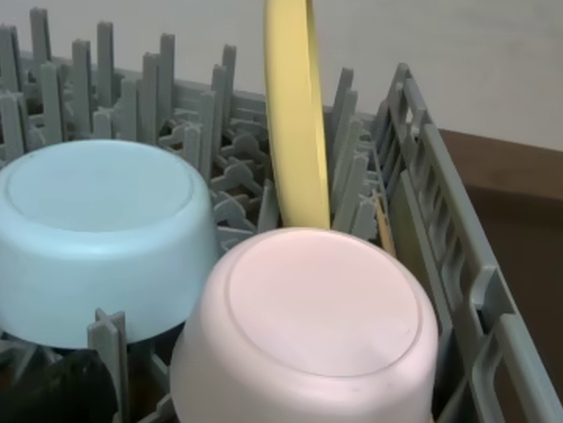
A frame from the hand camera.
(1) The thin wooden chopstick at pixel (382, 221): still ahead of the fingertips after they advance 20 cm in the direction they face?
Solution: yep
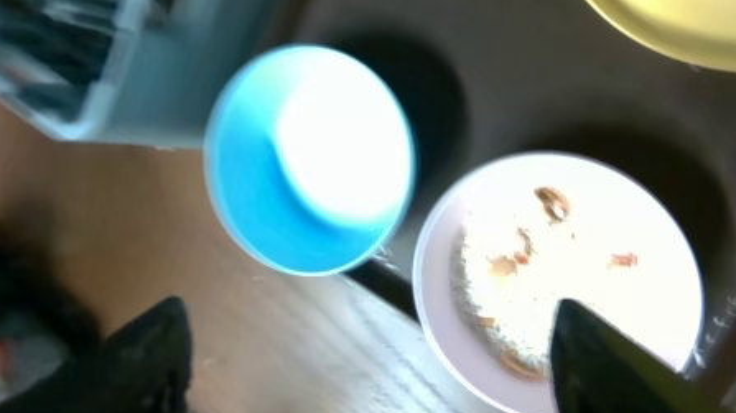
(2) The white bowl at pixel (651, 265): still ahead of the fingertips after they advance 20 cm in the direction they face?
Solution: nope
